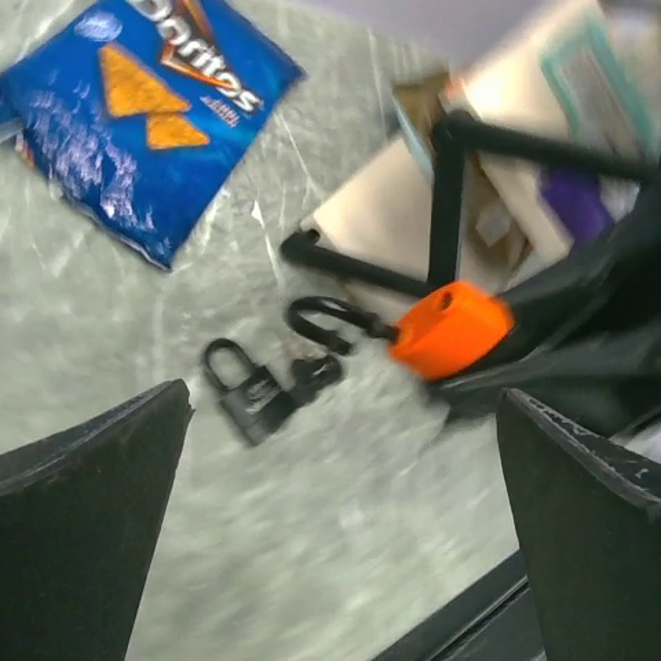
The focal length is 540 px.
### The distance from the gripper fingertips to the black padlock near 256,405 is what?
29.8 cm

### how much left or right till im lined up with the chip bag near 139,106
left by 18.0 cm

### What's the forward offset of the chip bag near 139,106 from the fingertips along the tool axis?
33.5 cm

